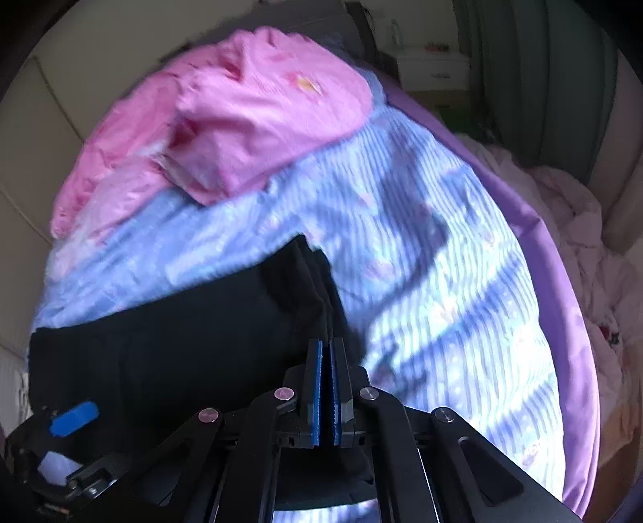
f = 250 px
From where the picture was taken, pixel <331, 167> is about 24.1 cm away.
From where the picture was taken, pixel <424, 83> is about 96.2 cm away.
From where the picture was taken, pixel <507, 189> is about 21.2 cm away.
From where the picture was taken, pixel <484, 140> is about 93.3 cm away.
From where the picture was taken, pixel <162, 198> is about 32.0 cm away.
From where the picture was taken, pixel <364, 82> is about 31.3 cm away.
